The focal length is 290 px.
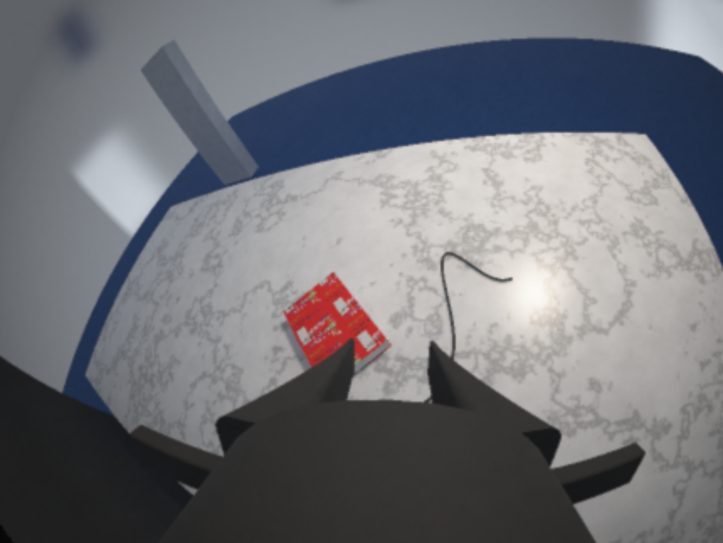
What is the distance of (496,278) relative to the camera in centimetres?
40.7

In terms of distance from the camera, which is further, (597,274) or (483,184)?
(483,184)

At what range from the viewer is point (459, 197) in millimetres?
534

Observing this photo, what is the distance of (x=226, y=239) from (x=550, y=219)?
80.5 cm

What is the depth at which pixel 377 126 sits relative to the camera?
89.10 inches

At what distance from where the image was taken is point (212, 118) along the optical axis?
2123mm

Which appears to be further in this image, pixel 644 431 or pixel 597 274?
pixel 597 274

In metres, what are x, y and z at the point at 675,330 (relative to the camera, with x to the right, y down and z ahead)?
(0.441, 0.094, 0.235)

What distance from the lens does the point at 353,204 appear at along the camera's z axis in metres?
0.642

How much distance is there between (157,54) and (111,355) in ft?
7.778

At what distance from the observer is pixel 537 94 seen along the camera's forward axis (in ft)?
5.843

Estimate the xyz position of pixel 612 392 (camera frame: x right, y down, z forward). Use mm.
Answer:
(313, 161, 250)

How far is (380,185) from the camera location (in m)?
0.645

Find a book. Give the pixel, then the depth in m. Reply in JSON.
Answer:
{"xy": [333, 323], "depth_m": 0.453}

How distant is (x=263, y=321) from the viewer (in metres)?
0.548

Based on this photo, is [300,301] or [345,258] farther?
[345,258]

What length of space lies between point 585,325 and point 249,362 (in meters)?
0.558

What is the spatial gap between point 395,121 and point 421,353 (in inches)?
89.56
